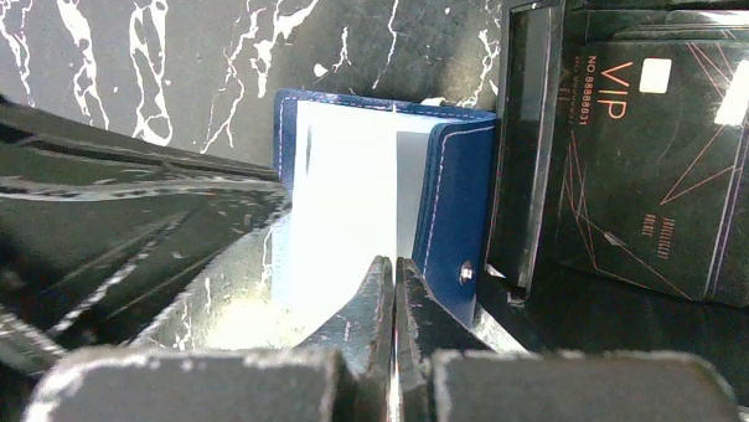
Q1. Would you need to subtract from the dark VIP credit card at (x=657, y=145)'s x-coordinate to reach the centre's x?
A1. yes

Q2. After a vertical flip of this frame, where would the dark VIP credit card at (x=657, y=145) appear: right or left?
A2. right

